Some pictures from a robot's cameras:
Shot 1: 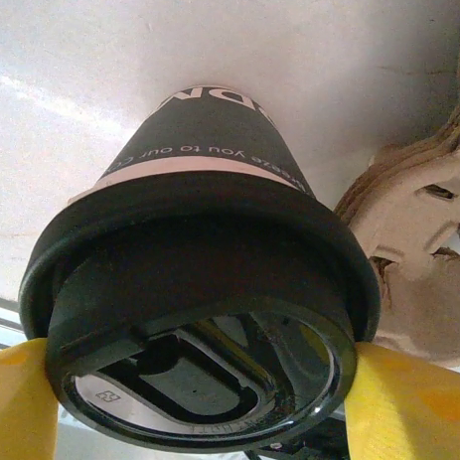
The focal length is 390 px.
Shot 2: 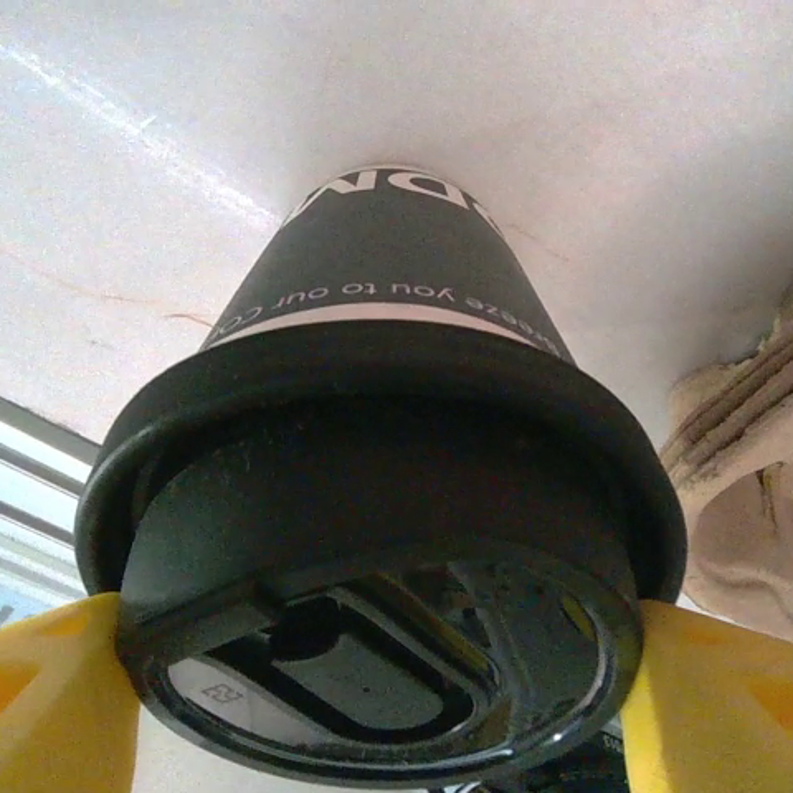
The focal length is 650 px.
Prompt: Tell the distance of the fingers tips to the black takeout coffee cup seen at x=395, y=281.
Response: roughly 0.050 m

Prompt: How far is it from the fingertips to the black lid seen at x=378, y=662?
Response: roughly 0.009 m

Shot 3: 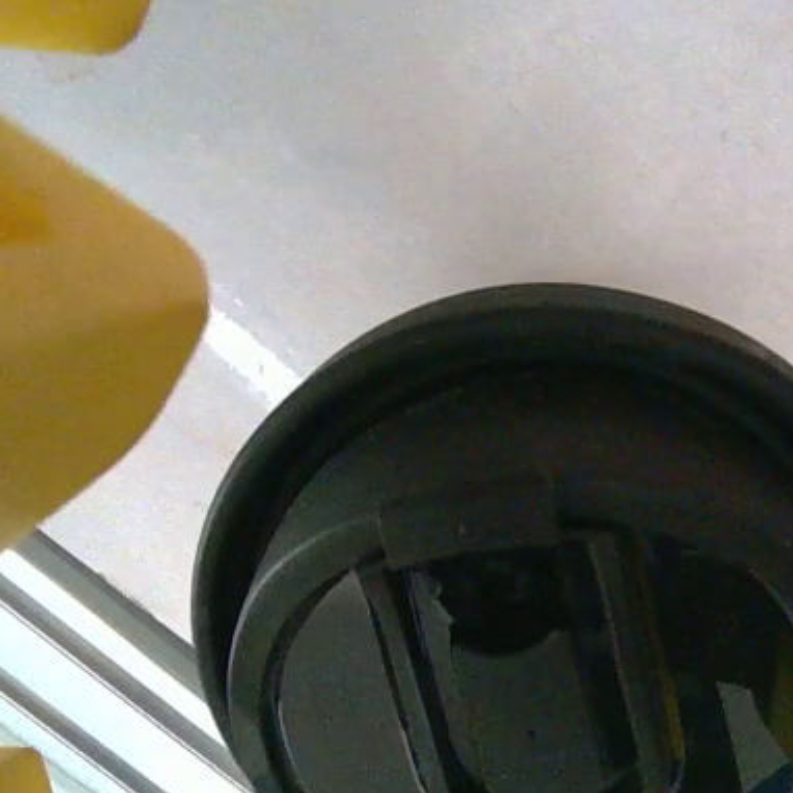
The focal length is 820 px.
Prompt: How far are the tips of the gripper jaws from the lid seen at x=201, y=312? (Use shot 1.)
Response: roughly 0.032 m

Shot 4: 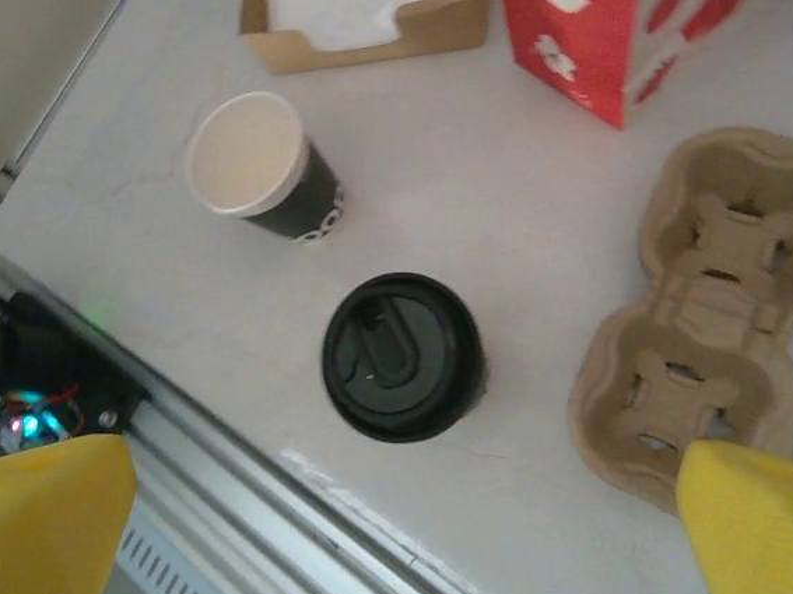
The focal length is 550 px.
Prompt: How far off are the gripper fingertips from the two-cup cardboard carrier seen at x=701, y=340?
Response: roughly 0.257 m

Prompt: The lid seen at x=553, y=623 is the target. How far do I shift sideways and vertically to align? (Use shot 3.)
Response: right: 0.009 m, up: 0.026 m

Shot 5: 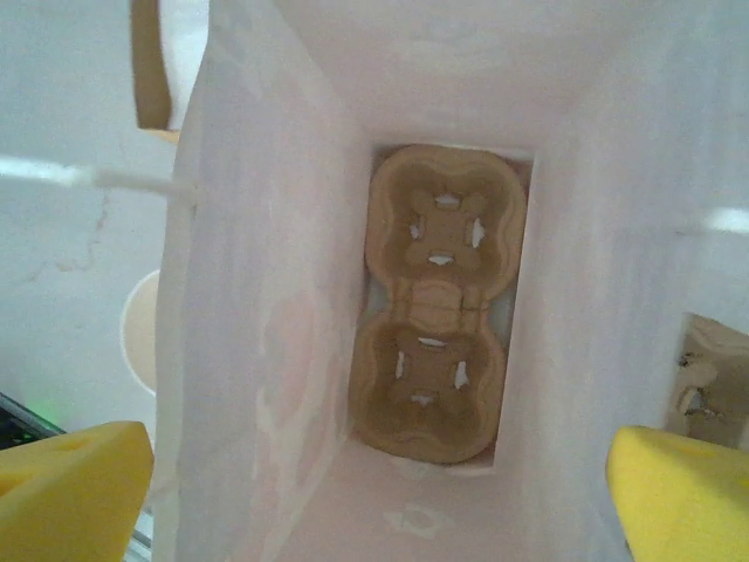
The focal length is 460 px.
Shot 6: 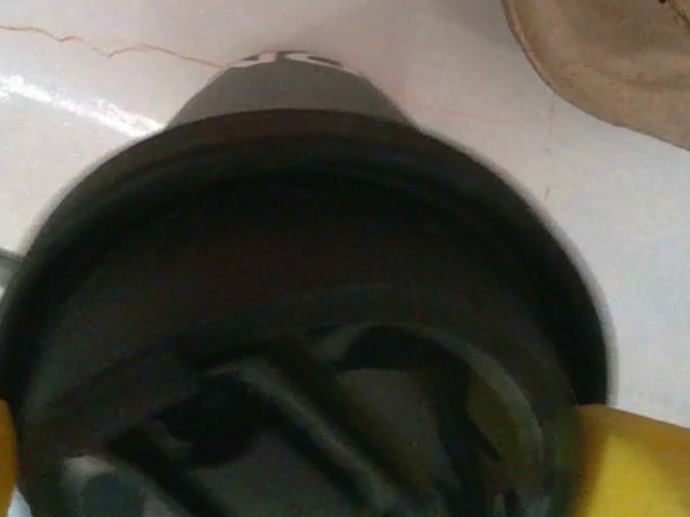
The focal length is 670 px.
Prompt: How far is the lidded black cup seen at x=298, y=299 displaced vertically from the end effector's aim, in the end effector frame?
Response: up: 0.032 m

